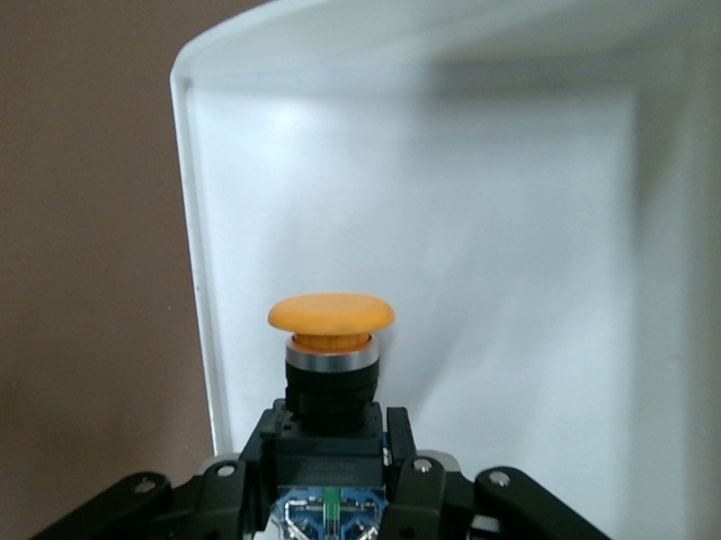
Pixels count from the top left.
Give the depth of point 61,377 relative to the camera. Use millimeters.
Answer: 395 mm.
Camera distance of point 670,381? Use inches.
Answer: 9.4 in.
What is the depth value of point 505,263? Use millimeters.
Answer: 168 mm.
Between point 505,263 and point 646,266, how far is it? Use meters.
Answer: 0.055 m.
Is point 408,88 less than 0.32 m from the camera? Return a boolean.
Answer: True
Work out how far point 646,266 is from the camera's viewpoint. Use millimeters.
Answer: 168 mm.
